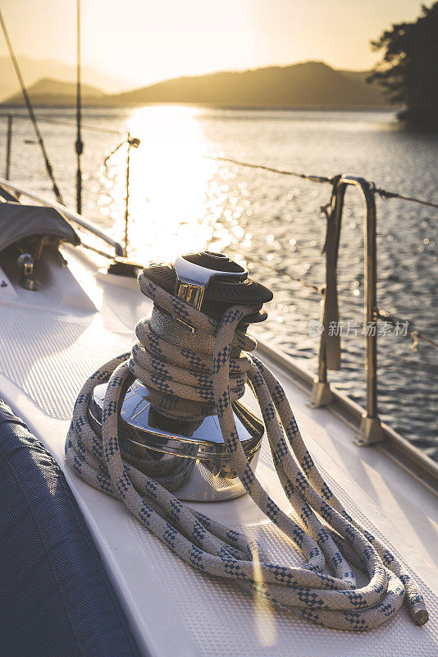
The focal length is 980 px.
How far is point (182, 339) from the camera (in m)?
0.78
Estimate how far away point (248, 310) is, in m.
0.77
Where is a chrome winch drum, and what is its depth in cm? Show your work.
Position in the image: (189, 436)
Edge pixels: (176, 495), (206, 251)
Apparent size = √((206 - 176)² + (495 - 251)²) = 246 px
Physical size ≈ 19.7 cm
Distance from the camera = focal length · physical size / apparent size = 980 · 19.7 / 246 = 78.5 cm
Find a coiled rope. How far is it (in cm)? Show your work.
Position in the image: (289, 461)
Edge pixels: (122, 356), (378, 624)
Apparent size = √((378 - 122)² + (624 - 356)²) = 371 px
Physical size ≈ 29.0 cm
Distance from the camera = focal length · physical size / apparent size = 980 · 29.0 / 371 = 76.6 cm
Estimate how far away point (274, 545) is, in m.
0.77
